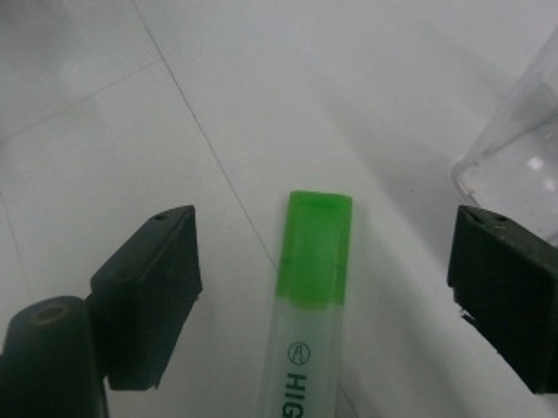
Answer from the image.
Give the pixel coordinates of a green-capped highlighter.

311,295

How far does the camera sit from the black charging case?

I can't see the black charging case here.

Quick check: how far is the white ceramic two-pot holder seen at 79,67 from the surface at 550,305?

I can't see the white ceramic two-pot holder here.

